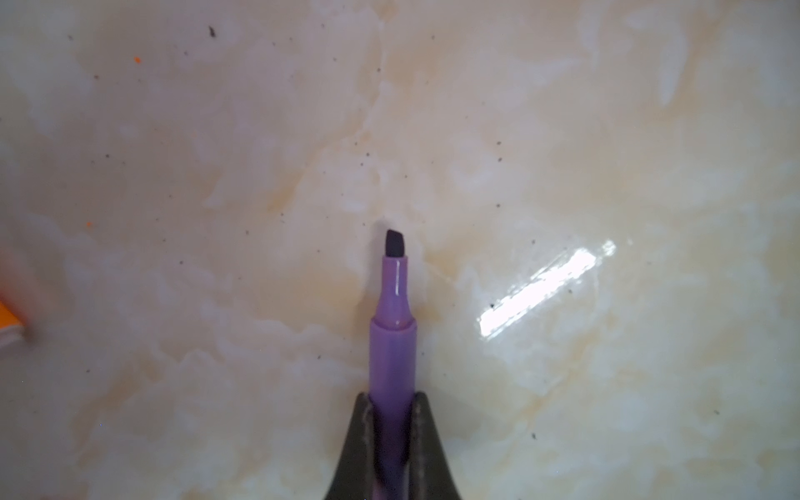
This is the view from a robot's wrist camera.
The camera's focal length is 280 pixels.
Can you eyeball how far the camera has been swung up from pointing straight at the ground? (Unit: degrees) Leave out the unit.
8

